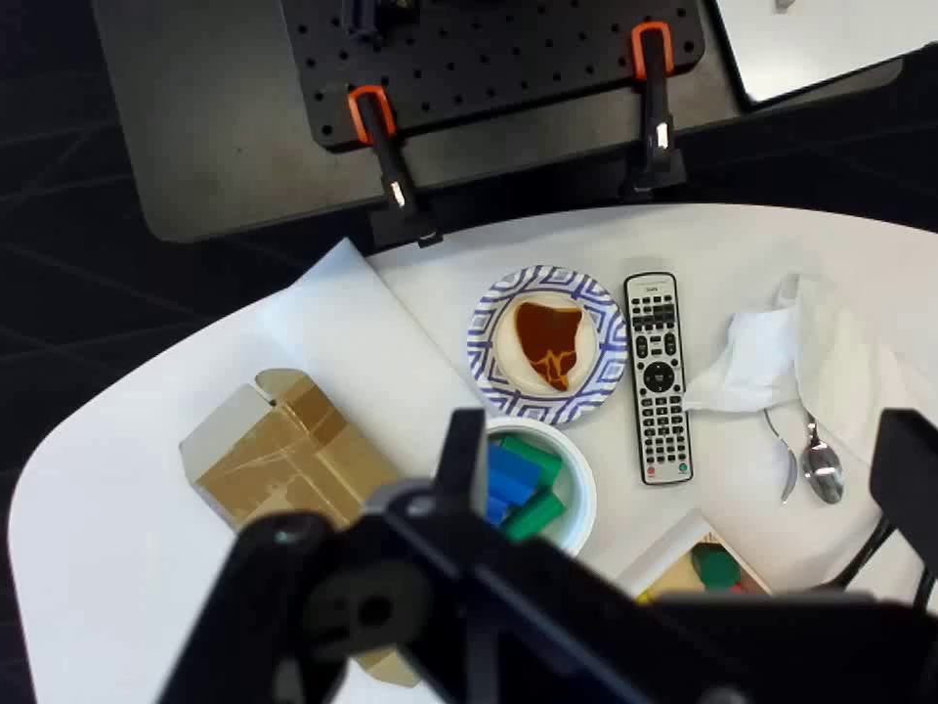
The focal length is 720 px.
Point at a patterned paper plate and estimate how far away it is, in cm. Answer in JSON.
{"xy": [557, 409], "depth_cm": 68.3}
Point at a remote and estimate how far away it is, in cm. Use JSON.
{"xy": [657, 348], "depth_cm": 69.2}
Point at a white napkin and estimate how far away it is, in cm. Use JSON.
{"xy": [339, 321], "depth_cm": 69.4}
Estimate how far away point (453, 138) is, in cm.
55.3
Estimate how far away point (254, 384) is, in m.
0.664
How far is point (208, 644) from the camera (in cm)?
8.6
